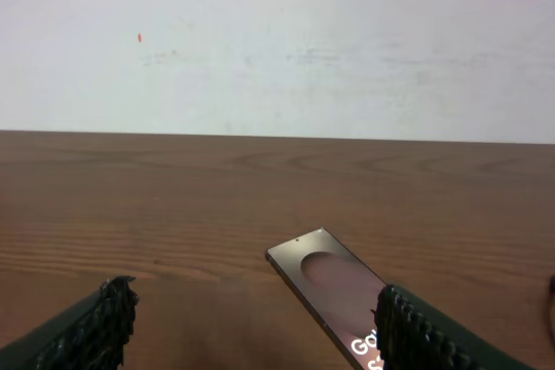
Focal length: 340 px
distance left right from fingers to the phone? Answer: Right: 3.0 in.
Would the gripper still be short of the phone after advancing 3 in in the direction it points? Answer: Yes.
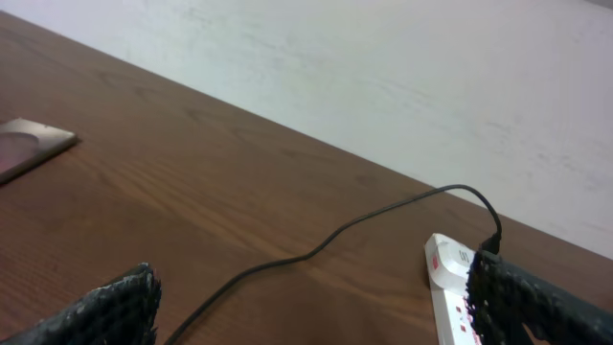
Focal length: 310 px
distance left right from fingers to the phone? Answer: Left: 12.4 in.
Would the gripper still be short of the phone after advancing 6 in in the direction it points? Answer: Yes.
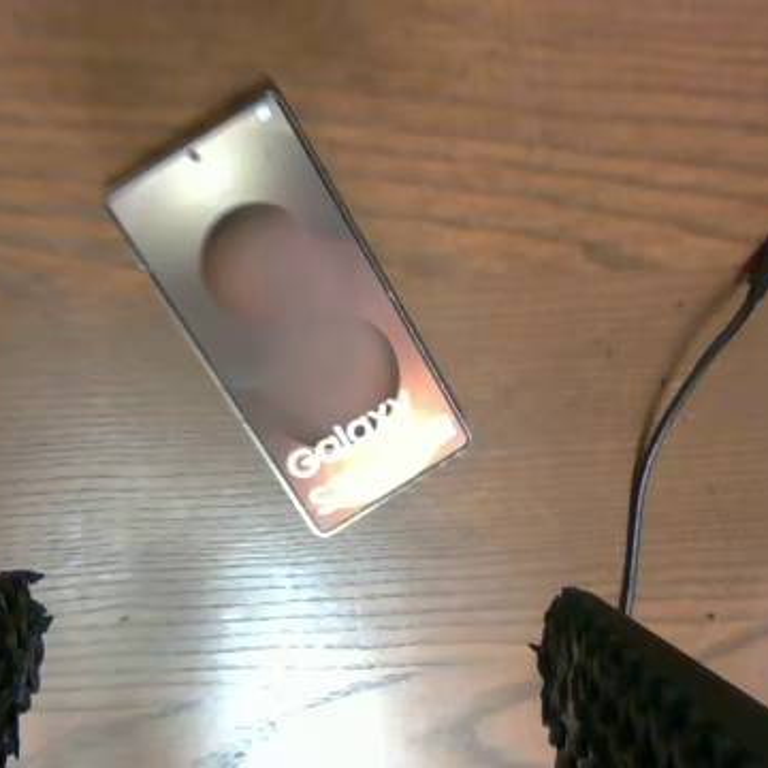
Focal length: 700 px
distance left right from fingers to the phone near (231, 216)? Answer: Left: 0.9 in.
Would the gripper still be short of the phone after advancing 10 in in the direction it points? Answer: No.
